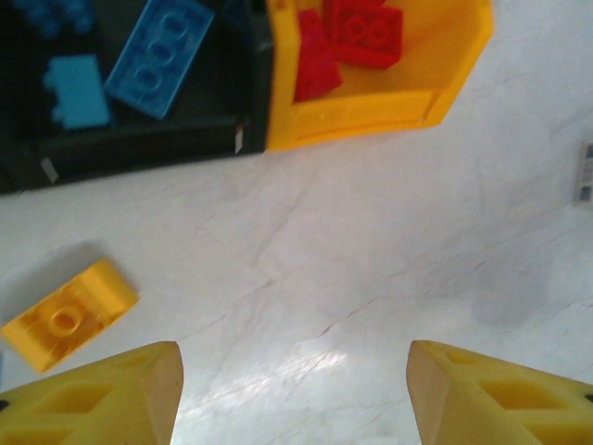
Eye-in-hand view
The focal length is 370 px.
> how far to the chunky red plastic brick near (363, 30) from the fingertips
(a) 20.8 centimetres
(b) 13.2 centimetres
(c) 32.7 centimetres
(a)
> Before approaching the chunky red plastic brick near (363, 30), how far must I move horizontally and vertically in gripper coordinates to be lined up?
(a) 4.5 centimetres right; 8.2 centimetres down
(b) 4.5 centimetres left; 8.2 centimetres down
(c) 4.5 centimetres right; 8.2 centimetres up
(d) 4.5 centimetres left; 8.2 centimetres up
(c)
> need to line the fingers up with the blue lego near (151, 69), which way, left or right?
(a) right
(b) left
(b)
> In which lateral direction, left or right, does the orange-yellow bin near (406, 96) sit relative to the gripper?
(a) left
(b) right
(b)
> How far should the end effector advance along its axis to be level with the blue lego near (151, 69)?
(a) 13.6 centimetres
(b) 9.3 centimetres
(a)
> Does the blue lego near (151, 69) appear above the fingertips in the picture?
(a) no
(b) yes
(b)
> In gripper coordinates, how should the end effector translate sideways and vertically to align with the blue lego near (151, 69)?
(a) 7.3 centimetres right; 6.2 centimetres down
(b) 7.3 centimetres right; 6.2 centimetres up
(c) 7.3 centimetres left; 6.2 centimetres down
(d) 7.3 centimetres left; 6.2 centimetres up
(d)
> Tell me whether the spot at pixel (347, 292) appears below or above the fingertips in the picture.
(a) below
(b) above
(b)
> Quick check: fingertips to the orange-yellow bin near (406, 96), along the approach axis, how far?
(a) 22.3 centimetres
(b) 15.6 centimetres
(b)
